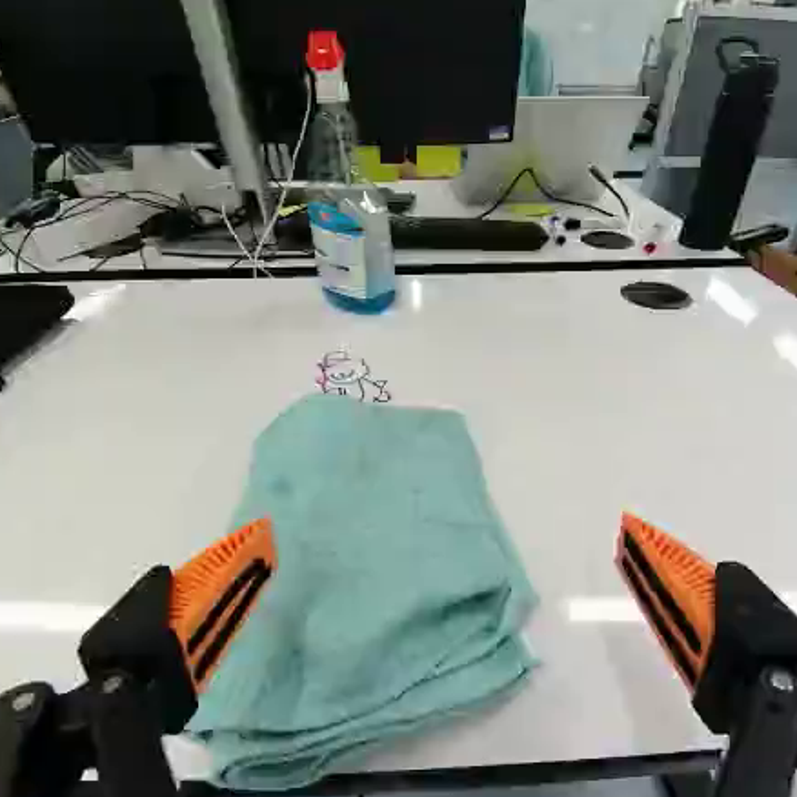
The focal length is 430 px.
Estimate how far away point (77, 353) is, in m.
0.47
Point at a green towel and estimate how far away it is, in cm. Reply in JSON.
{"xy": [368, 574], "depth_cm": 23.3}
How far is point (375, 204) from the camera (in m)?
0.49
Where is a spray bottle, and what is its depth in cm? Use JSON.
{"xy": [350, 208], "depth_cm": 47.9}
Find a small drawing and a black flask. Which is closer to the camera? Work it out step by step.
Small drawing: at (350, 375), depth ≈ 44.2 cm
Black flask: at (730, 146), depth ≈ 63.8 cm
Comparison: 44.2 < 63.8
Closer to the camera: small drawing
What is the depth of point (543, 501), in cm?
31.4
